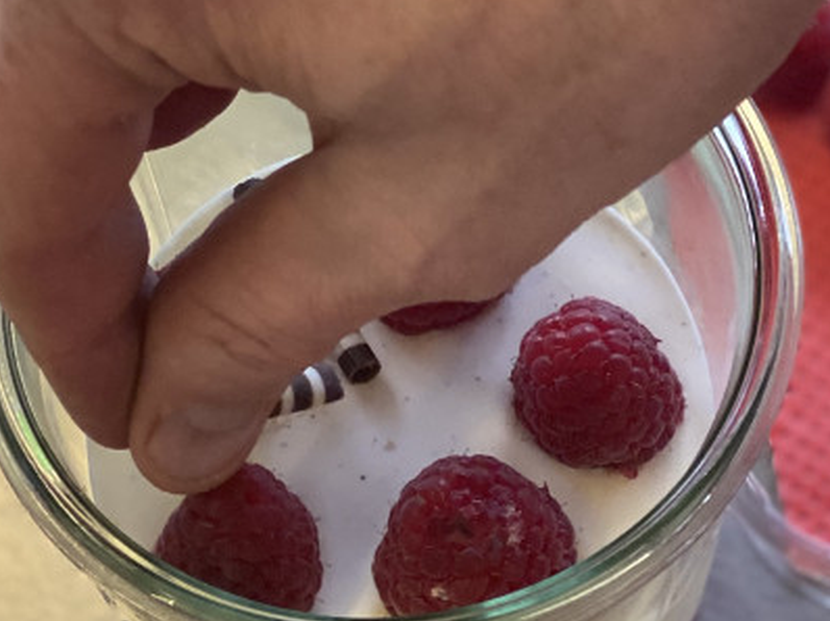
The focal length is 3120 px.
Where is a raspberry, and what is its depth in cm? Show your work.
Position in the image: (468, 536)
Edge pixels: (374, 565), (559, 509)
Size in pixels = sqrt((559 - 374)**2 + (565 - 509)**2) = 193 px
True size ~ 2.0 cm
Depth = focal length * true size / size in pixels = 3120 * 2.0 / 193 = 32.3 cm
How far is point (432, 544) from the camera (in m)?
0.315
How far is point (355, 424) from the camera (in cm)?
33.6
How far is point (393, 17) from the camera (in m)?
0.268
